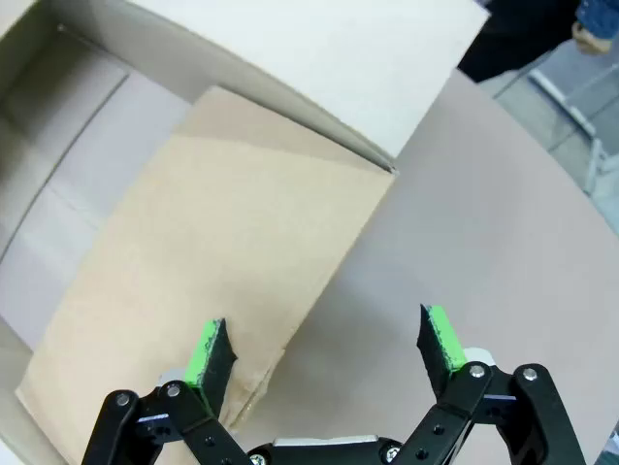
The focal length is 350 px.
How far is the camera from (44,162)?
240 mm

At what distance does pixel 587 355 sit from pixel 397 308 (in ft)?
0.815

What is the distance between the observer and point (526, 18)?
0.570 metres

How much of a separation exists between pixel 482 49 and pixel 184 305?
917 mm

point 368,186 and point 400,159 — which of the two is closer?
point 368,186

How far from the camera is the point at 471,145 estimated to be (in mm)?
294

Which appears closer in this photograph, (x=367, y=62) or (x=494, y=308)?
(x=367, y=62)

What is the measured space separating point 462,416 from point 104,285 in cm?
17.2

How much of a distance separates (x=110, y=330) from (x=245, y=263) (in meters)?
0.081

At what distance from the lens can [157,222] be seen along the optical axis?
16.9cm

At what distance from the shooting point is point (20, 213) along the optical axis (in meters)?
0.232

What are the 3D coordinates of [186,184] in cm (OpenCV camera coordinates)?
(-6.3, -2.5, 17.4)

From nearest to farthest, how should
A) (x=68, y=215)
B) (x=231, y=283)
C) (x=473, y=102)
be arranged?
(x=231, y=283), (x=68, y=215), (x=473, y=102)

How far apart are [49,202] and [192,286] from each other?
185mm

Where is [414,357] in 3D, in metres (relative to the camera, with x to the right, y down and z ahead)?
(0.084, 0.099, 0.262)

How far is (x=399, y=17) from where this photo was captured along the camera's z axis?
0.164 m

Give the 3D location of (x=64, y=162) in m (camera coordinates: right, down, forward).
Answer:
(-0.205, -0.060, 0.243)

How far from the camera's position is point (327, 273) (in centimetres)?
15.9

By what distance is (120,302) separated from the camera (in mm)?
160

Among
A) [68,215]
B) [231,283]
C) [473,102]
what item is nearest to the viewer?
[231,283]

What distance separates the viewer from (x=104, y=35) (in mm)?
226

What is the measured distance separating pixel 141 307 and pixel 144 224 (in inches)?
1.67
